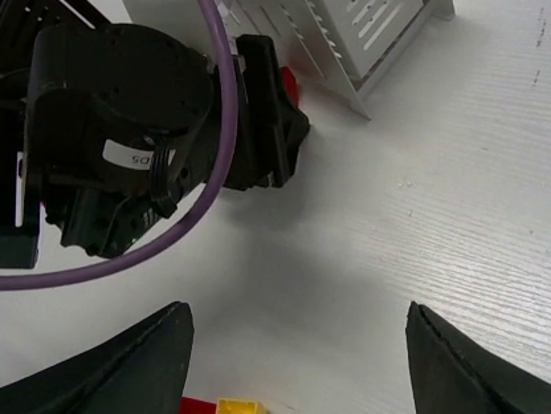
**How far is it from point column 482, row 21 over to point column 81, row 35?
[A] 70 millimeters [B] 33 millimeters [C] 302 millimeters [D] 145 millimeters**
C

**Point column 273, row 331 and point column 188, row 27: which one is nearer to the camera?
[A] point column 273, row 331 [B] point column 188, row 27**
B

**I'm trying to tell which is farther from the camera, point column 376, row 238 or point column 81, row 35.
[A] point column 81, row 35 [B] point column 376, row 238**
B

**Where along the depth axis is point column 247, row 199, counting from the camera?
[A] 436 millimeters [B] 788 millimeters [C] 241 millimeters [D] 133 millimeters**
A

